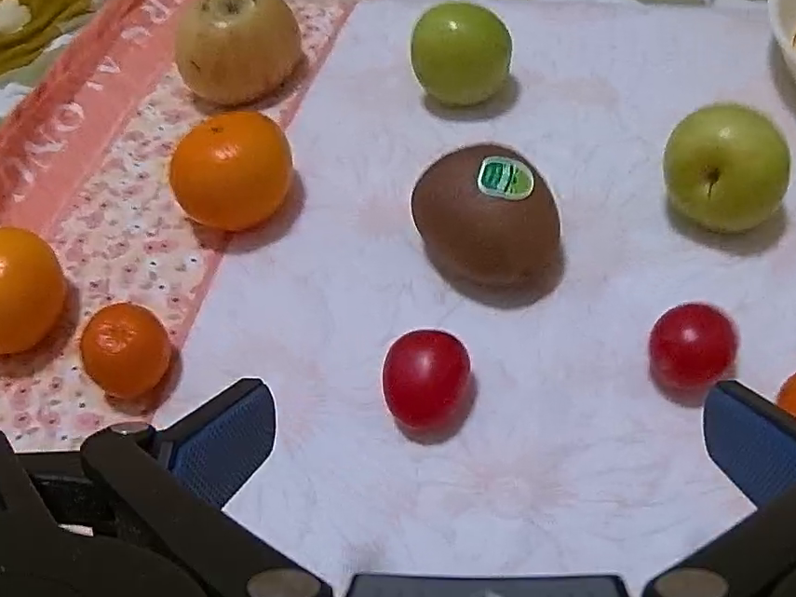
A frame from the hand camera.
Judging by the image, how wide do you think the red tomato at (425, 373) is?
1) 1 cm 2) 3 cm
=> 2
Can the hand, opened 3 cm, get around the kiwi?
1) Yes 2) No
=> 2
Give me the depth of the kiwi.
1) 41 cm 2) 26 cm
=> 2
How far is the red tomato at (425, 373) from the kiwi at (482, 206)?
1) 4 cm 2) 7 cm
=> 2
